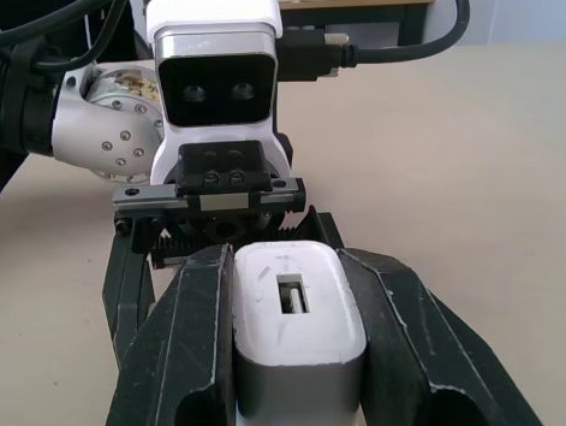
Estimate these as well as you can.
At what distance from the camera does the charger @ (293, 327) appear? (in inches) 3 inches
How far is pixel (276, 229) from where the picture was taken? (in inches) 8 inches
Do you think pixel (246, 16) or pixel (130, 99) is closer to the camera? Pixel (246, 16)
